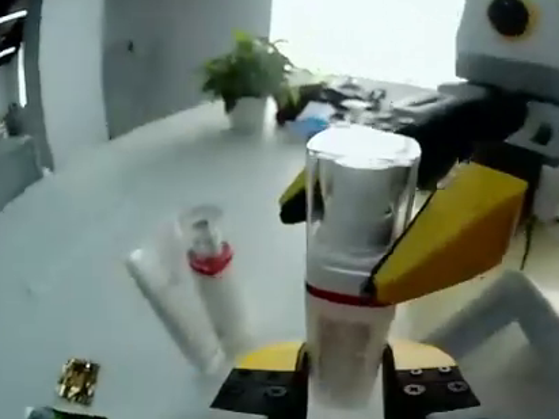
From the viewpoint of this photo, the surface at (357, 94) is 131.9cm away.
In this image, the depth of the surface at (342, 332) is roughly 7.7cm.
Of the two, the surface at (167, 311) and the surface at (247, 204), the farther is the surface at (247, 204).
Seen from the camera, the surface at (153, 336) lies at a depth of 31.4cm.
